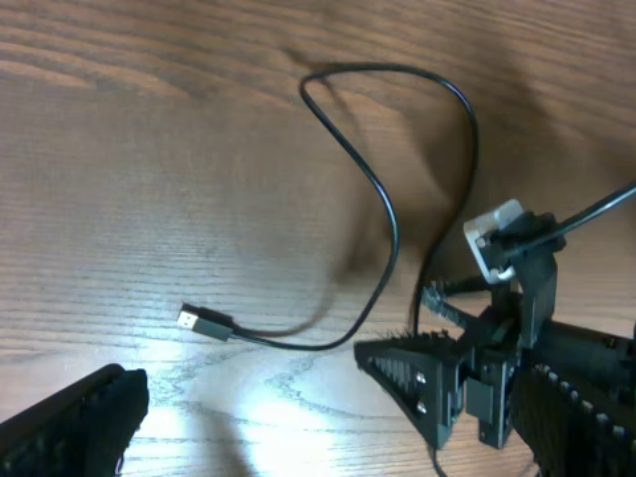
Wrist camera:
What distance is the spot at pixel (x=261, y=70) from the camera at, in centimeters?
30.8 centimeters

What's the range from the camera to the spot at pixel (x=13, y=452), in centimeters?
6.1 centimeters

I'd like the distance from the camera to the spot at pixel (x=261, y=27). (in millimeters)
304 millimeters

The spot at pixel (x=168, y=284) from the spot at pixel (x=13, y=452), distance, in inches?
10.3 inches

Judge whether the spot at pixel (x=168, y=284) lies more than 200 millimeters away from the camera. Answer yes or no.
yes

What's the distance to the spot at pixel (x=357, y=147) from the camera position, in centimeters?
33.2 centimeters

